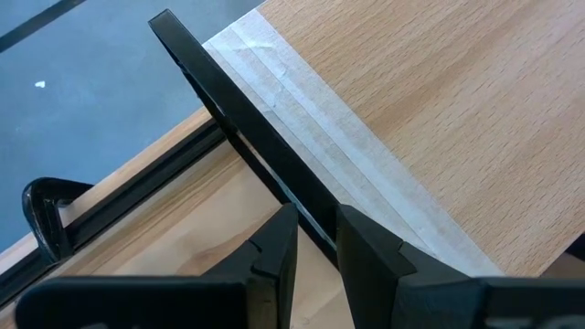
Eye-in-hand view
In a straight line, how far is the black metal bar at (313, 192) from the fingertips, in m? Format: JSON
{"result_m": 0.010}
